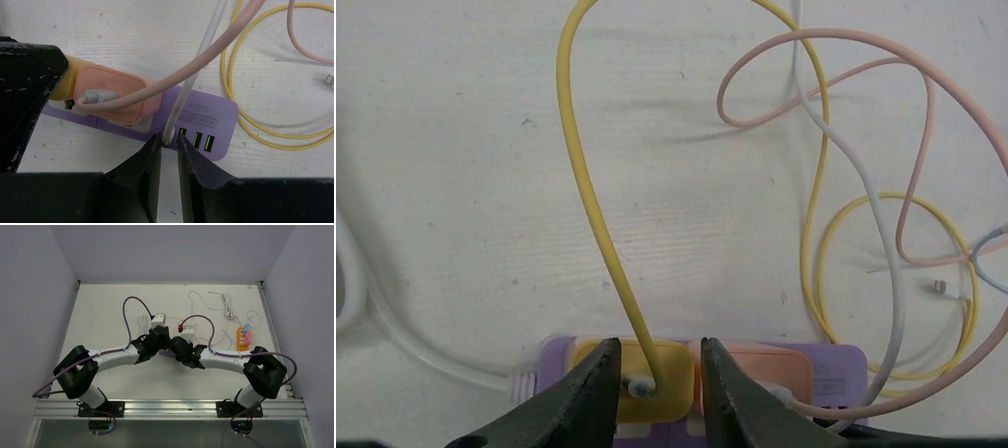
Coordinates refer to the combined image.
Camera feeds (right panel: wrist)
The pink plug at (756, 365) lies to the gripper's right.
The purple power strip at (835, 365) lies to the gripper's right.
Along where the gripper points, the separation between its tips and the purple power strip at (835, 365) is 3.5 cm.
